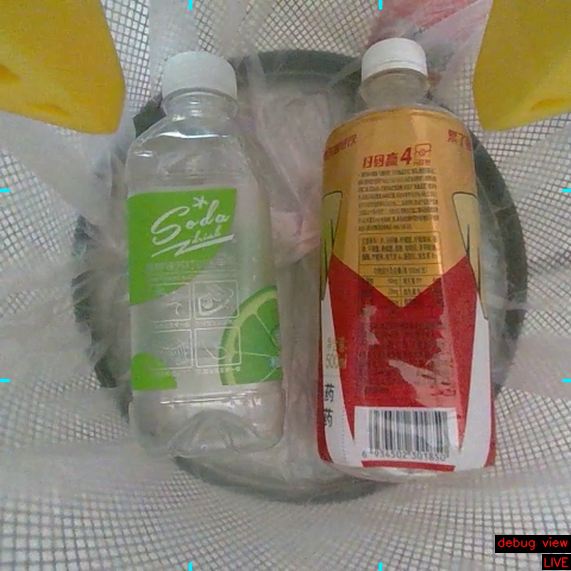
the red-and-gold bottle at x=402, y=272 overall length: 7.2 in
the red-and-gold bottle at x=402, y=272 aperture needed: 2.4 in
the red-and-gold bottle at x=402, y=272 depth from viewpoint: 6.8 in
